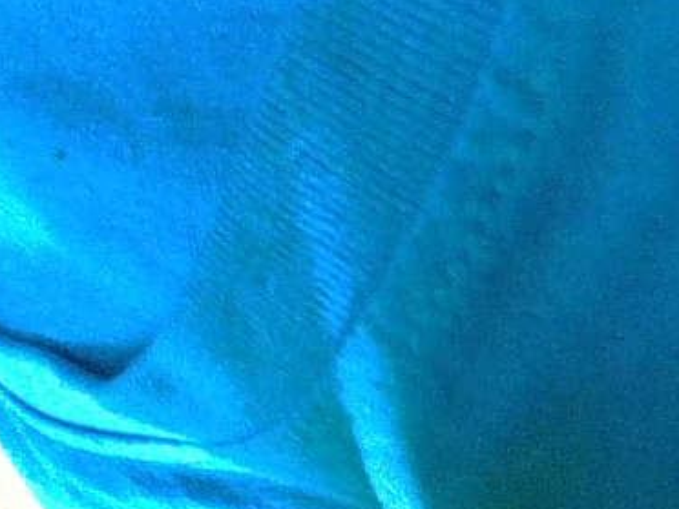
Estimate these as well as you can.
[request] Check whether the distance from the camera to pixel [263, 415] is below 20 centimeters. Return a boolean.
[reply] true
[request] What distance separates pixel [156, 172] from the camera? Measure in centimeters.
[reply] Close to 11.4 centimeters.
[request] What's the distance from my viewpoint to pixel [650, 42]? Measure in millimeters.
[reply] Roughly 65 millimeters.
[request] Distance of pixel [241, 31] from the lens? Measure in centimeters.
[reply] 9.6 centimeters or so.
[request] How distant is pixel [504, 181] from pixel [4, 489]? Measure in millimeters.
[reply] Roughly 329 millimeters in a straight line.
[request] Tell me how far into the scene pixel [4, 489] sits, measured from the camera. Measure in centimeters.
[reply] It's about 33.4 centimeters away.
